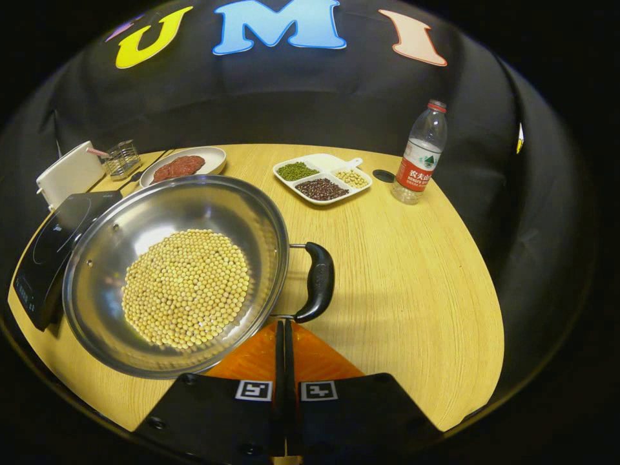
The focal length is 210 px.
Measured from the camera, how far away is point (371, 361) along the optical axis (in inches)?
6.60

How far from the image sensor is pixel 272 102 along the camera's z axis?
46.4 cm

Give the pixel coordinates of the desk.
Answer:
[406,278]

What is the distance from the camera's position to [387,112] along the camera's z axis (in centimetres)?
46.4

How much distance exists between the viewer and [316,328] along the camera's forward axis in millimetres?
195

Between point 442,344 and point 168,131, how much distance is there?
0.89 meters

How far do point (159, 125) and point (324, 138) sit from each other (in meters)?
0.56

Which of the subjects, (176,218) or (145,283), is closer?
(145,283)

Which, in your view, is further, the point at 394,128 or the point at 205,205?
the point at 394,128

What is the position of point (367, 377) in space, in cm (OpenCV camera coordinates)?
(2.7, 6.8, 6.4)

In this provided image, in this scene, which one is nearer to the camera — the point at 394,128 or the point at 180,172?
the point at 180,172

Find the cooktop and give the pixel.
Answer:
(53, 248)

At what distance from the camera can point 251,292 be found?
0.669 ft

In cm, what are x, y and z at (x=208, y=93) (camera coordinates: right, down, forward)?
(-27.5, -46.8, 42.1)

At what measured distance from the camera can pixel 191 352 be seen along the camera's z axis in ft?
0.47

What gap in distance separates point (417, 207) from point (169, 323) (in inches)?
17.32

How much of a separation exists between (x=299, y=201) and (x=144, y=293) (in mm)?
289

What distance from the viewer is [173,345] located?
146 millimetres

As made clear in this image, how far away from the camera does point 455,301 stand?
8.55 inches
